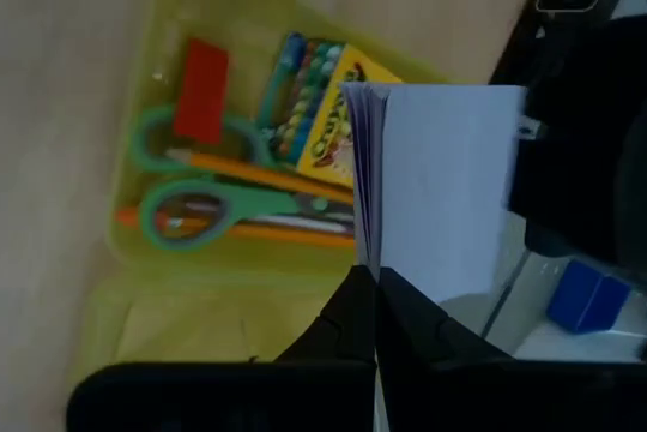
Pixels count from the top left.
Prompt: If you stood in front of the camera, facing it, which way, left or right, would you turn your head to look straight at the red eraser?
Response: Right.

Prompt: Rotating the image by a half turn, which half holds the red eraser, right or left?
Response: Right.

